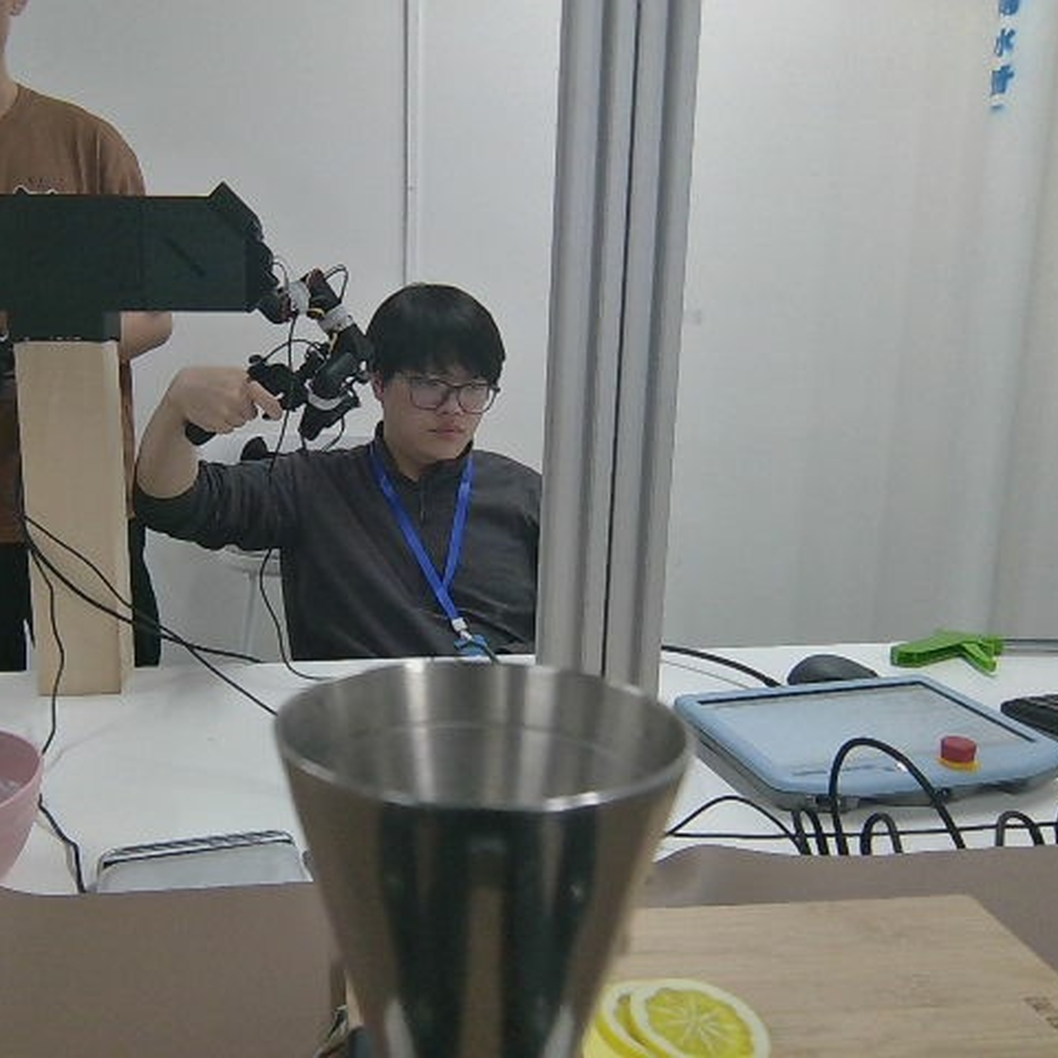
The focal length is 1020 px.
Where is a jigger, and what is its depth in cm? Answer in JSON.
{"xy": [468, 924], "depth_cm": 13.8}
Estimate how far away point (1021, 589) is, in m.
2.24
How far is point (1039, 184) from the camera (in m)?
2.13
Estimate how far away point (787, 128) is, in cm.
239.7
